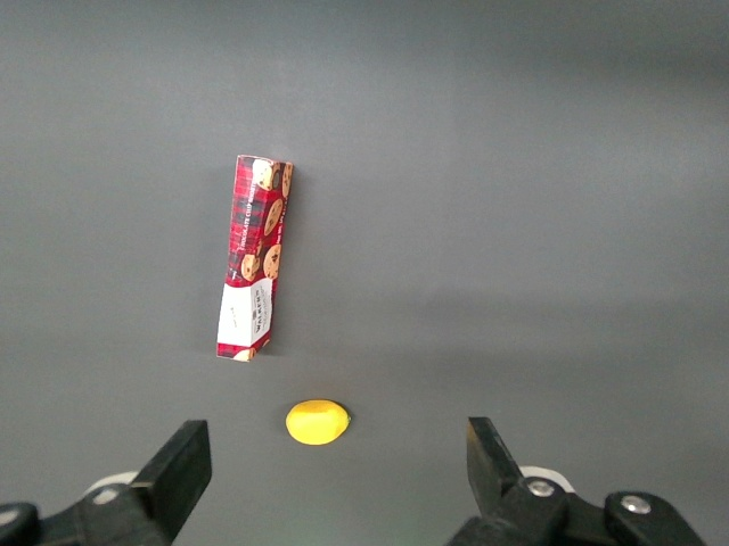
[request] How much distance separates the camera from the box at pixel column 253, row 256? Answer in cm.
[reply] Approximately 49.2 centimetres.
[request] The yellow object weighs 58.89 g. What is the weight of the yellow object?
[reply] 58.89 g
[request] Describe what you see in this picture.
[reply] A long red tartan box with cookies pictured on it lies on a plain grey surface, with a smooth yellow lemon-shaped object just below it. Two black gripper fingers reach in from the bottom corners. The rest of the surface is empty.
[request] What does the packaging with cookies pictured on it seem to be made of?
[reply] Thin cardboard
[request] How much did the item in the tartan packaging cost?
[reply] I can't tell its price from the photo.
